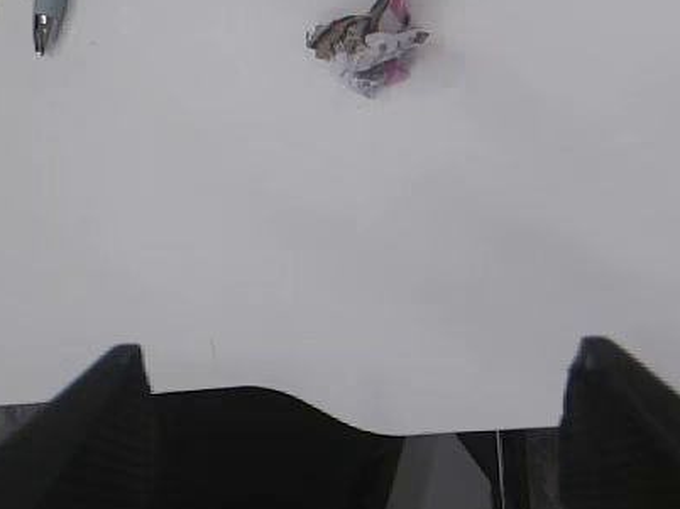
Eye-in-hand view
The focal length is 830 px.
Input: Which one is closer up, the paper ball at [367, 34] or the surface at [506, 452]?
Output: the paper ball at [367, 34]
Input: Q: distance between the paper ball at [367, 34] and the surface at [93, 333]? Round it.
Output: 18 cm
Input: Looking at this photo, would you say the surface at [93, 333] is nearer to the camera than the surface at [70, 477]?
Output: no
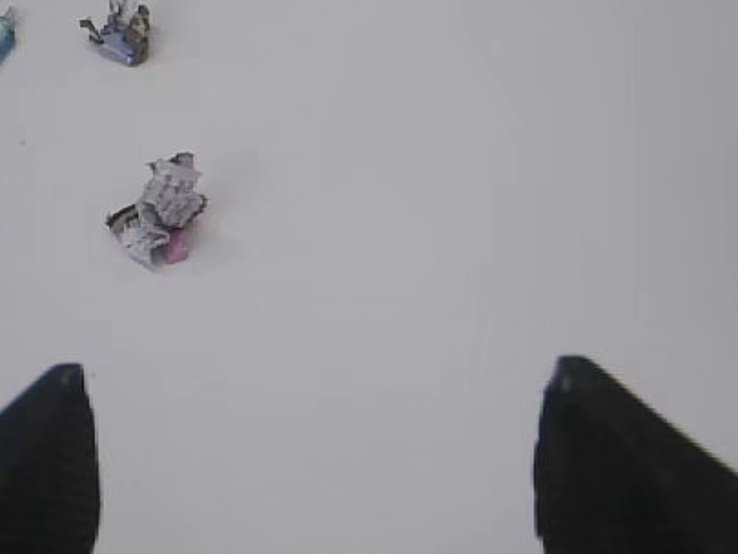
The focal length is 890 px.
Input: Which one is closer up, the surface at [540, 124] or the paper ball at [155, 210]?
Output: the paper ball at [155, 210]
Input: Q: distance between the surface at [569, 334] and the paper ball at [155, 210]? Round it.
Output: 18 cm
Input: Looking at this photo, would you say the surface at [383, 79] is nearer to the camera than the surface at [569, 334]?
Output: no
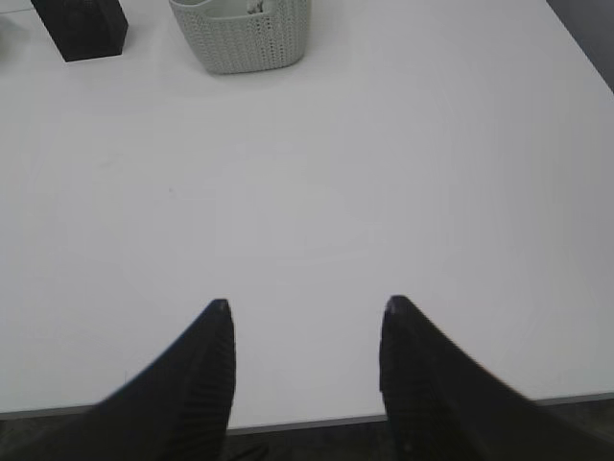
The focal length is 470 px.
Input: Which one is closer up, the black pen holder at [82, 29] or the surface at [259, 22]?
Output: the surface at [259, 22]
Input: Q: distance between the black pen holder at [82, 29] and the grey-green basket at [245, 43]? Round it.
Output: 21 cm
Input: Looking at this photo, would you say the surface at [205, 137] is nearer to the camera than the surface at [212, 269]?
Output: no
